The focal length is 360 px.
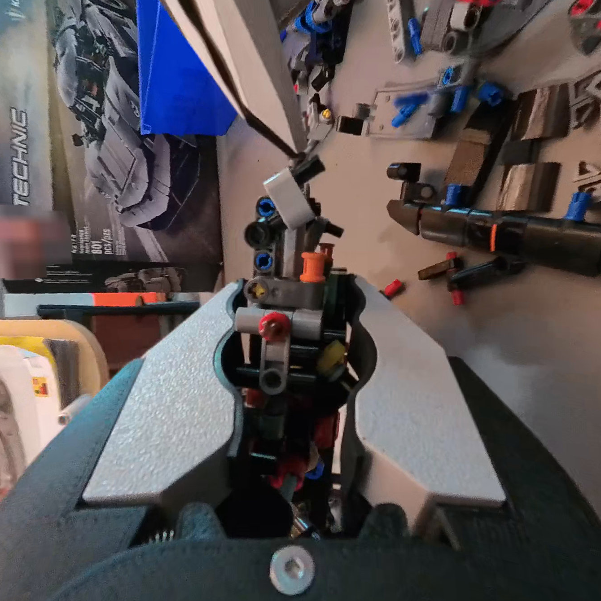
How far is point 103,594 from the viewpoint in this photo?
0.146 ft

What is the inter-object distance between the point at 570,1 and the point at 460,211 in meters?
0.07

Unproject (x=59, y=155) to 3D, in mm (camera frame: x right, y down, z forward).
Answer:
(-292, -174, 445)

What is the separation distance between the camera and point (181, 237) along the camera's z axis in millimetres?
500

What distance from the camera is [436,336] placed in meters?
0.17

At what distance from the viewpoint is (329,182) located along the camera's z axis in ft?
0.86

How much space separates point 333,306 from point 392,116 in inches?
5.23

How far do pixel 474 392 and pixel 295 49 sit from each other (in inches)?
12.59

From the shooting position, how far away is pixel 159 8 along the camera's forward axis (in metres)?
0.27

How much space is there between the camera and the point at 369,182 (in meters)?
0.22

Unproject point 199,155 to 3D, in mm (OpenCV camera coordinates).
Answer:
(-144, -205, 527)

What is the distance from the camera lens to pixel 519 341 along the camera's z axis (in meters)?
0.14

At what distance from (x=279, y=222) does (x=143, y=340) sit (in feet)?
4.37

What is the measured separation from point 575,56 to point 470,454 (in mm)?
136

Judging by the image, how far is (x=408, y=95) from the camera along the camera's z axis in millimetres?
184

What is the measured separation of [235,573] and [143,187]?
0.52 meters

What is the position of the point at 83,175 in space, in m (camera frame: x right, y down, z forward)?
(-0.269, -0.154, 0.454)

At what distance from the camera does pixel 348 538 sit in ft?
0.28
